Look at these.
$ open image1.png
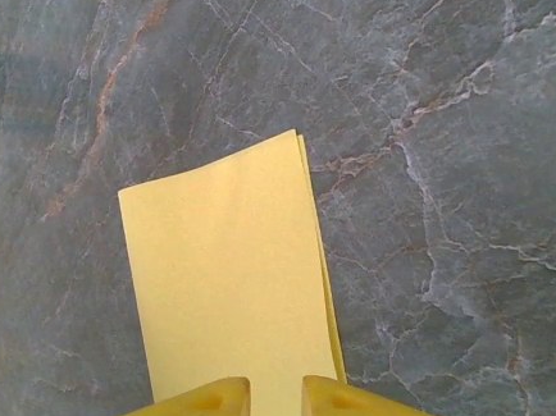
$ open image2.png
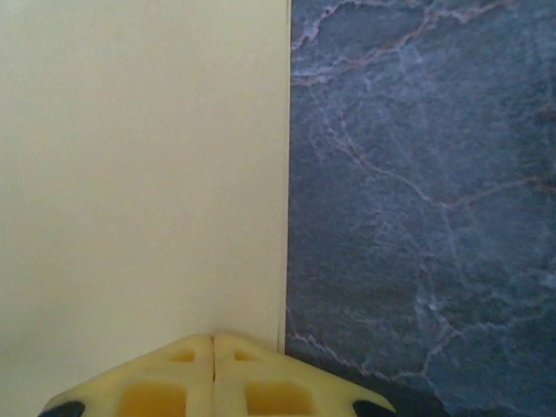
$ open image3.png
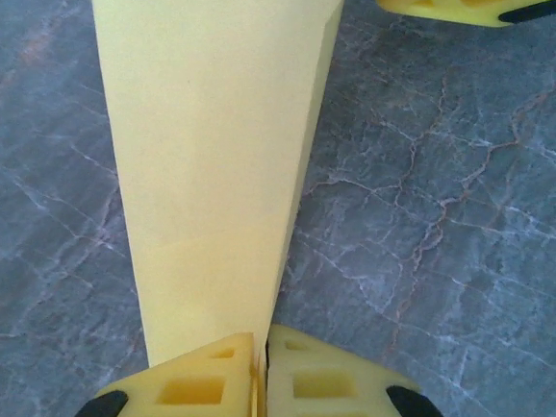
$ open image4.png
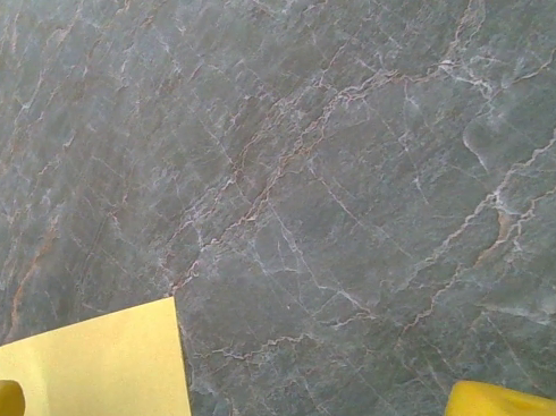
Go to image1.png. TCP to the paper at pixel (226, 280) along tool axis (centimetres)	8
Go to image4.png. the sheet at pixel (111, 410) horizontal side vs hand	left
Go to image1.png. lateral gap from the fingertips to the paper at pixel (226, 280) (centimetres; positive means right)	-2
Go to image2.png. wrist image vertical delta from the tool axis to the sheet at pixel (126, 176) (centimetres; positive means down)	-4
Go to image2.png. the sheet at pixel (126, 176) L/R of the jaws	left
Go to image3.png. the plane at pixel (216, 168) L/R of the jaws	left
